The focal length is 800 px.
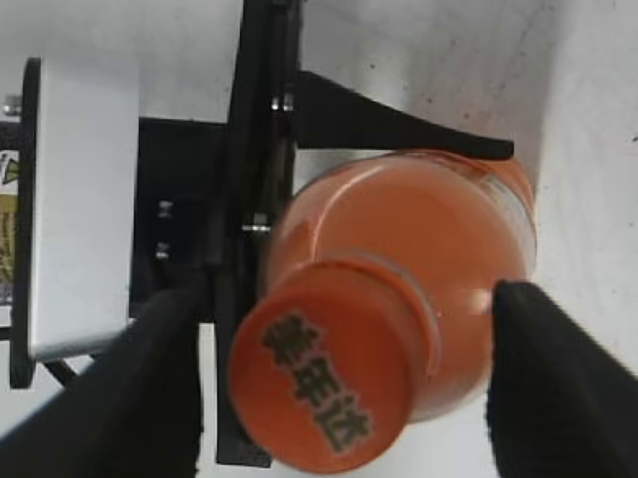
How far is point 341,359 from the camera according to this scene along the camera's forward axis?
0.383 feet

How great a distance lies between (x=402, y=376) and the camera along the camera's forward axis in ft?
0.384

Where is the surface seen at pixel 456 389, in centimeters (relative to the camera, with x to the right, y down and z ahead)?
(2.6, 2.8, 15.1)

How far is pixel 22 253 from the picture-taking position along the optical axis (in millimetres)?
178

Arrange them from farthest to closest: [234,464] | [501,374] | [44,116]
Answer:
1. [234,464]
2. [44,116]
3. [501,374]

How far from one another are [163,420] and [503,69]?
265 millimetres

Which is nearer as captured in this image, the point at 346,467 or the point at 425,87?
the point at 346,467

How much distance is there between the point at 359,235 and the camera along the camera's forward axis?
15.3cm

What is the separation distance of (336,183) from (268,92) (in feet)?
0.280

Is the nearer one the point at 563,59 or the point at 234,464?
the point at 234,464

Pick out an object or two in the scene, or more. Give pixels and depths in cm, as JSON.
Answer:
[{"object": "cap", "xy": [332, 382], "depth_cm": 11.7}]

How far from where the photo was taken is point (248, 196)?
23.6 cm

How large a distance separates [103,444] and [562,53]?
0.941ft

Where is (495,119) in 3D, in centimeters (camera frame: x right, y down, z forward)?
(7.5, -5.1, 33.5)

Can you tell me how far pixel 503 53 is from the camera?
32.8cm

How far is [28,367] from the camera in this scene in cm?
18.5

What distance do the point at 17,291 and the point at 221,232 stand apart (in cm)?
6.2

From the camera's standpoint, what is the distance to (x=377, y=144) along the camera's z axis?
0.242 metres
